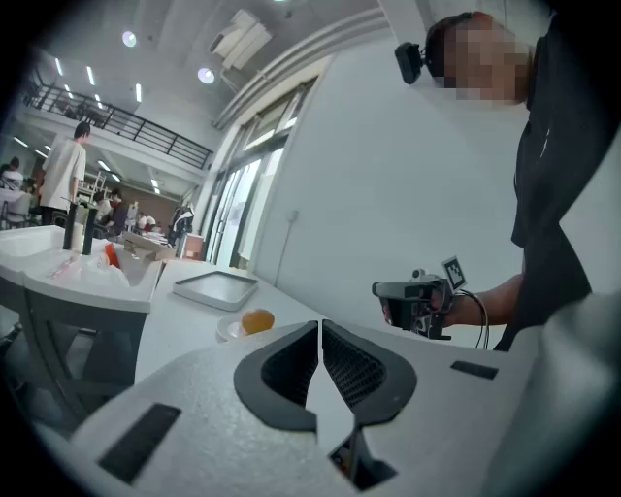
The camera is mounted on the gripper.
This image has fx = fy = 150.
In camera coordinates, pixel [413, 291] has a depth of 199 mm.
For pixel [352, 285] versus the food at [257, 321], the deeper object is pixel [352, 285].
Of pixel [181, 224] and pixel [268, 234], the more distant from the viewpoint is pixel [181, 224].
